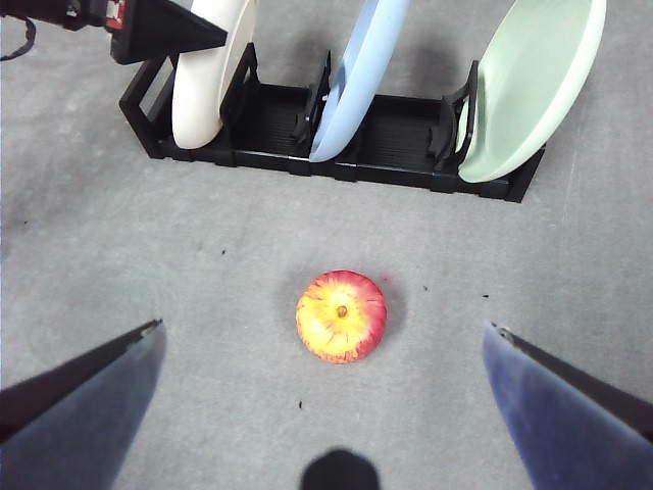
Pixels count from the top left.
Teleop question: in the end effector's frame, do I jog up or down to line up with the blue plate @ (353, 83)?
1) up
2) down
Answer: 1)
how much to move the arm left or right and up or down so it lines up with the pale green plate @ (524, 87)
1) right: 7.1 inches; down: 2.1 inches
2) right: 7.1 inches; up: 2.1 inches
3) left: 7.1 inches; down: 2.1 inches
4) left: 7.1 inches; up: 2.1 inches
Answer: 2)
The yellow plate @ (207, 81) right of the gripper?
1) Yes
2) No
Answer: 2)
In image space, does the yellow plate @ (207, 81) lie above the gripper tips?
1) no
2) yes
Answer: 2)
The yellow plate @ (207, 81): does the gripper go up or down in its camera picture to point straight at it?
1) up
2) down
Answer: 1)
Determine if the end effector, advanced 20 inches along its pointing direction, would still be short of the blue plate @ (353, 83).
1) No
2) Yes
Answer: 1)
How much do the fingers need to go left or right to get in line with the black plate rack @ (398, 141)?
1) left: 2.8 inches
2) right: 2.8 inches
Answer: 2)
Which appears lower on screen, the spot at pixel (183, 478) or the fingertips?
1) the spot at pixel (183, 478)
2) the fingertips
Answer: 1)
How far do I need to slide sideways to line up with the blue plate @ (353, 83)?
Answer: Right: 0.6 inches
